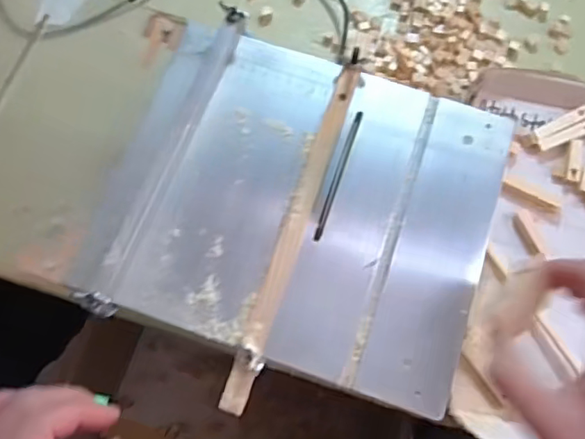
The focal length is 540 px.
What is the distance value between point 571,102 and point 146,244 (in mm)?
391

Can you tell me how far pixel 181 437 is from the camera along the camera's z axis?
0.684 m

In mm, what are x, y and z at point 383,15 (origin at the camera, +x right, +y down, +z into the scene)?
(91, -203, 537)

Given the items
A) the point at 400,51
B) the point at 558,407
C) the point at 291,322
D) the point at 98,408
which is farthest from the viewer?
the point at 400,51

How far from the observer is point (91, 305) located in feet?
1.125

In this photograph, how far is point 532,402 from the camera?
28.6 centimetres

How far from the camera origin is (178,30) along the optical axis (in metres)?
0.424

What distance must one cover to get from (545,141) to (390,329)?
0.244 meters

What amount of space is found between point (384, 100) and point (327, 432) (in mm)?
449

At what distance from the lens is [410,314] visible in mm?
362

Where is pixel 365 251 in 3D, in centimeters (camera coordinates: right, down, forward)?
(5.0, 2.2, 37.6)

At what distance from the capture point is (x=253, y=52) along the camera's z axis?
1.377ft

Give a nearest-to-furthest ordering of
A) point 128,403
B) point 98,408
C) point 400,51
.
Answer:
point 98,408 → point 400,51 → point 128,403

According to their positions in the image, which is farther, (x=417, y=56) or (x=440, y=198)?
(x=417, y=56)

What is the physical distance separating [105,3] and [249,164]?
27.6cm

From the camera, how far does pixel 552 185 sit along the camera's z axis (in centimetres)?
47.4

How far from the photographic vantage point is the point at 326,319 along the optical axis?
0.362 m

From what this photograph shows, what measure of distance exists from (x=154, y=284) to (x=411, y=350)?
6.98 inches

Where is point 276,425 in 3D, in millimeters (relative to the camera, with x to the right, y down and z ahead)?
(-20, 264, 693)

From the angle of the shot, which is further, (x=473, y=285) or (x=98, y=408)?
(x=473, y=285)

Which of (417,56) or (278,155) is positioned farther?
(417,56)

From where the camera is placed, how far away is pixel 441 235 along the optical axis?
1.239ft

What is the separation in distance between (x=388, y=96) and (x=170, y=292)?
0.217 metres
